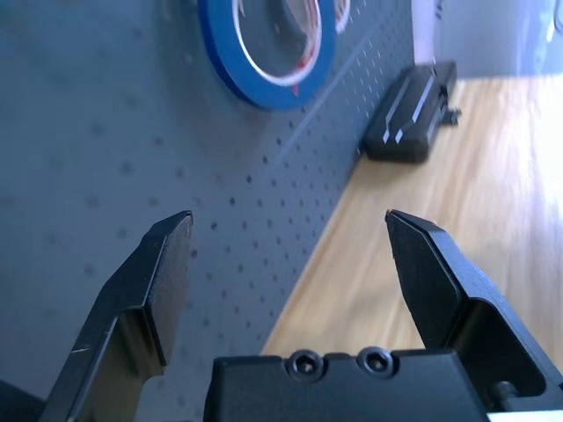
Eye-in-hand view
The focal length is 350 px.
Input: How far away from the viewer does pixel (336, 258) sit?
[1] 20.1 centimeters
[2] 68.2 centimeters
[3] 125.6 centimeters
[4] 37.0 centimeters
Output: 4
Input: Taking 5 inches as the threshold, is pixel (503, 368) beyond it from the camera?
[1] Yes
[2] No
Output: 2
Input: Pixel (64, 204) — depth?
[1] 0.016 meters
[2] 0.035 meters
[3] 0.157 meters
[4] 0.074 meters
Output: 3
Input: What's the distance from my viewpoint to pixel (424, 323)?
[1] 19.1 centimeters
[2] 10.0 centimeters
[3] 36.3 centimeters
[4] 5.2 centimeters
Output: 2
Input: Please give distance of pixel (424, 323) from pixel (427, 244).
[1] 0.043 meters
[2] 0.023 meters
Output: 2
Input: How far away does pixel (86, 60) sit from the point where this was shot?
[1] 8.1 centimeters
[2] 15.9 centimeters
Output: 2
